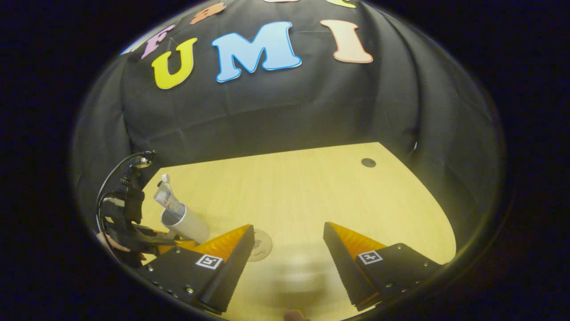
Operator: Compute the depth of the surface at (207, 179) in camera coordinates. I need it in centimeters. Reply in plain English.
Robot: Relative to the camera, the surface at (207, 179) sits at a depth of 42.7 cm.
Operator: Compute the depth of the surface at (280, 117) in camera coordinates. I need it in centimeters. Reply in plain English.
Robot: Relative to the camera, the surface at (280, 117) sits at a depth of 52.0 cm.
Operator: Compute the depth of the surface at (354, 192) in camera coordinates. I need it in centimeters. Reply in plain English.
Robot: Relative to the camera, the surface at (354, 192) sits at a depth of 31.7 cm.
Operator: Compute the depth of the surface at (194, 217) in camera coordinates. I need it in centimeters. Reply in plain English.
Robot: Relative to the camera, the surface at (194, 217) sits at a depth of 22.3 cm.
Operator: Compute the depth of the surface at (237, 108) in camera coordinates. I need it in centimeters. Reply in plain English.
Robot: Relative to the camera, the surface at (237, 108) sits at a depth of 50.1 cm.
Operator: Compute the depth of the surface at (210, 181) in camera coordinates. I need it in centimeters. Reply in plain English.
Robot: Relative to the camera, the surface at (210, 181) sits at a depth of 41.3 cm.
